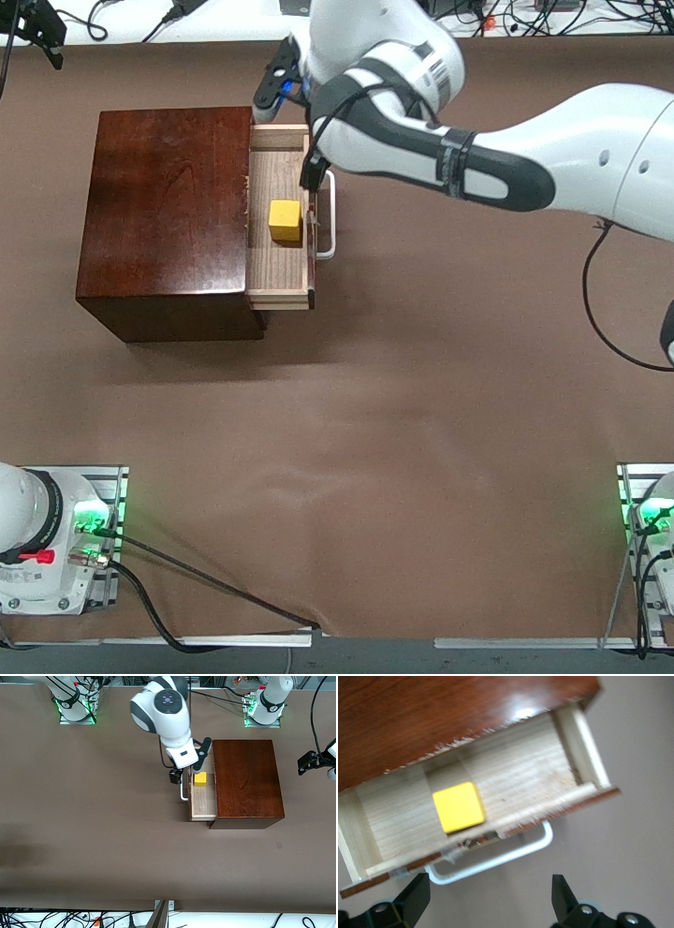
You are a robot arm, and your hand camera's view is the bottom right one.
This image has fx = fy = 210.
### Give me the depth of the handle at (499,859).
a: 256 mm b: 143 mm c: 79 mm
a

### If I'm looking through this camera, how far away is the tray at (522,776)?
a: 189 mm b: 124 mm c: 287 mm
c

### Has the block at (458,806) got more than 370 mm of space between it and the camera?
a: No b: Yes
a

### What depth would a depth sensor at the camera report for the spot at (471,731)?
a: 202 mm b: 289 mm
a

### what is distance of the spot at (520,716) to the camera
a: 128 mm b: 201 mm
b

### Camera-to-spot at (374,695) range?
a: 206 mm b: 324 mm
a

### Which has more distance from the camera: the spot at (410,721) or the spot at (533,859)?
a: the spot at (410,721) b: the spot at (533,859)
b

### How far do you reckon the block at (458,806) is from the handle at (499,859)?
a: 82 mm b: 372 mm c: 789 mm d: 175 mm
a

